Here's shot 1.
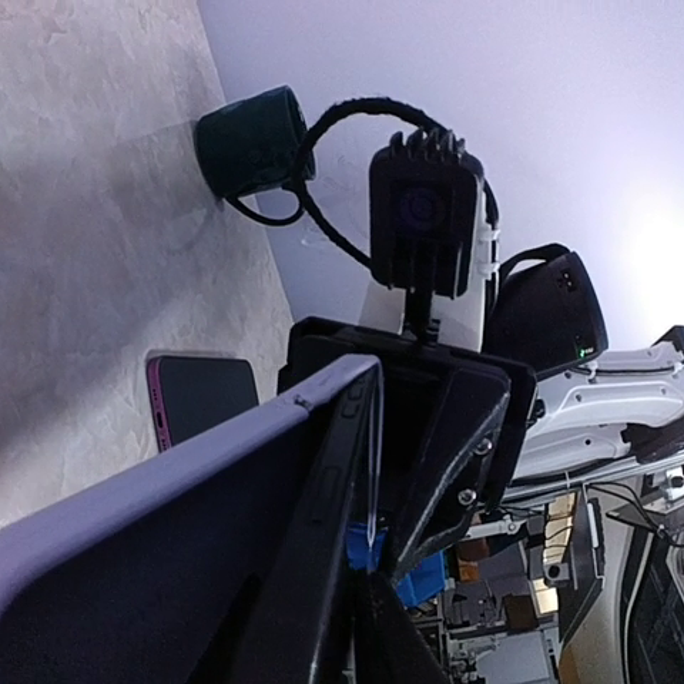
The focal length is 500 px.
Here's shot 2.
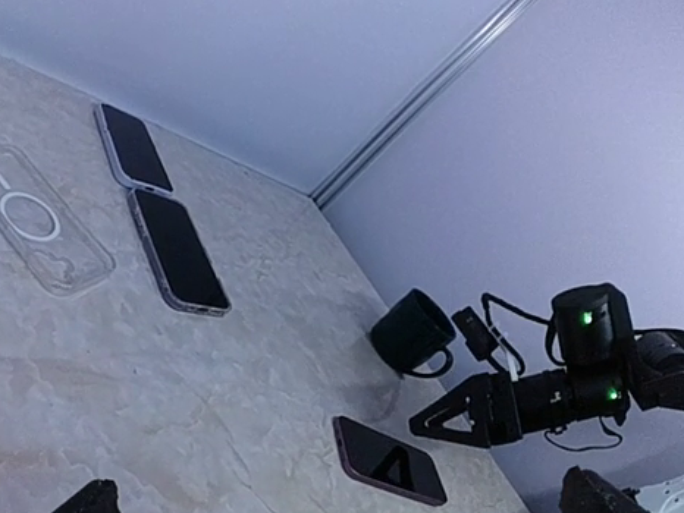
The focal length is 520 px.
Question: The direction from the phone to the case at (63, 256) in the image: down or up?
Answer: up

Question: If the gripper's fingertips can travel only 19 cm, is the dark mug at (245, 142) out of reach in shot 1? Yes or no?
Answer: Yes

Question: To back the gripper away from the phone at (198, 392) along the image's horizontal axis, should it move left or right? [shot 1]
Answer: right

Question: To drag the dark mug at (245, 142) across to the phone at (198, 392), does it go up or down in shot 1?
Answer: down

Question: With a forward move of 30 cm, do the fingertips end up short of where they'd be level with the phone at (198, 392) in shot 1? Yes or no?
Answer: No

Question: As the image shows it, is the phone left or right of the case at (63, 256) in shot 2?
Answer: right

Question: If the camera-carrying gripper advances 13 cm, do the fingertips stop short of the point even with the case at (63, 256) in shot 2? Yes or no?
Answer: Yes

